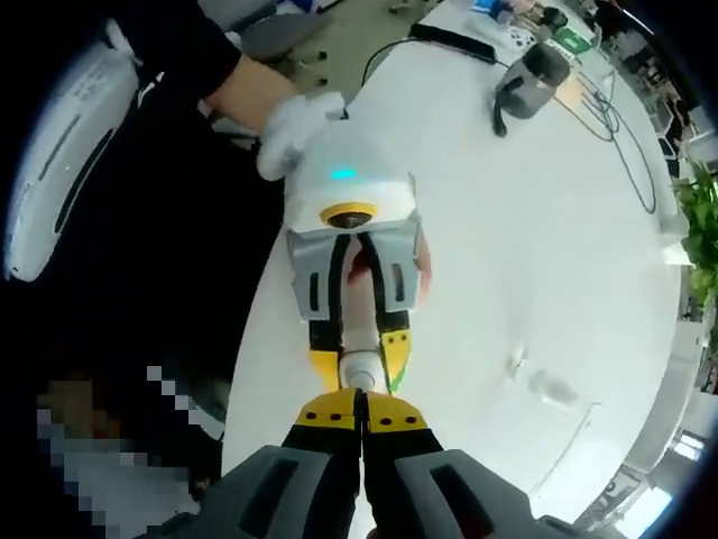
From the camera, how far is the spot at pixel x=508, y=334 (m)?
Somewhere near 0.245m.
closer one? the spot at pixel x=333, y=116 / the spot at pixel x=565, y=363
The spot at pixel x=333, y=116.
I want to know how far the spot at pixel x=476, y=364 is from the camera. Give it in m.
Its depth is about 0.243m.
